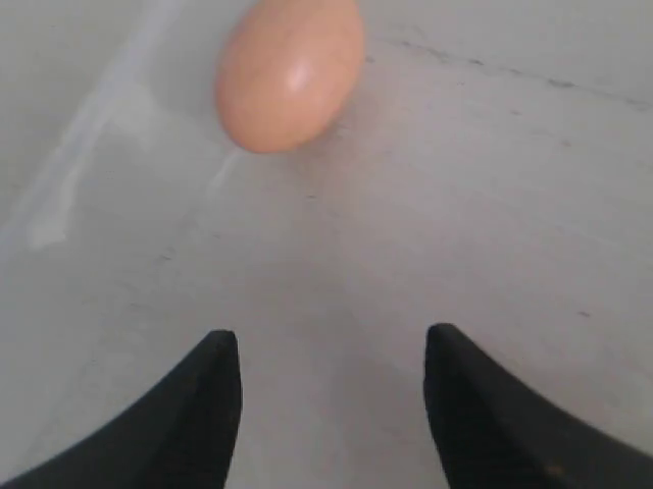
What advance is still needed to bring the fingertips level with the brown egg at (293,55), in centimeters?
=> Approx. 5.5 cm.
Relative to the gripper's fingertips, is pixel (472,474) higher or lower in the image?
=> Pixel (472,474) is lower in the image.
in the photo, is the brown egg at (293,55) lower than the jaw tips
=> No.
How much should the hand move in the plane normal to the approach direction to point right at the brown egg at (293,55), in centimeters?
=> Move 1.0 cm left and 6.9 cm up.
